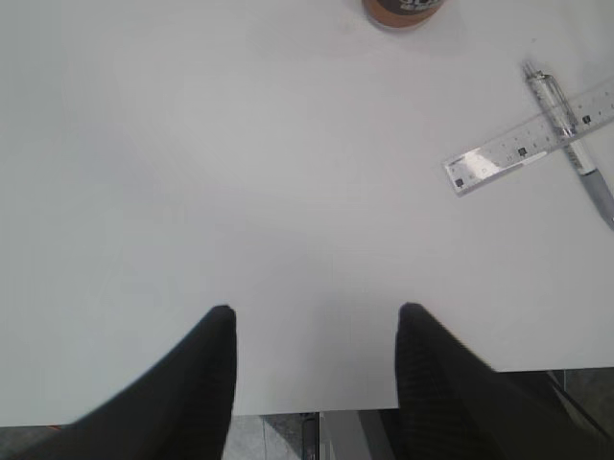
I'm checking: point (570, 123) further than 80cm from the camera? no
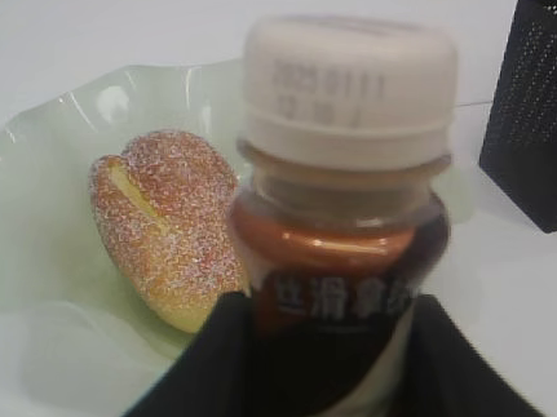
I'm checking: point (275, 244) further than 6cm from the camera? yes
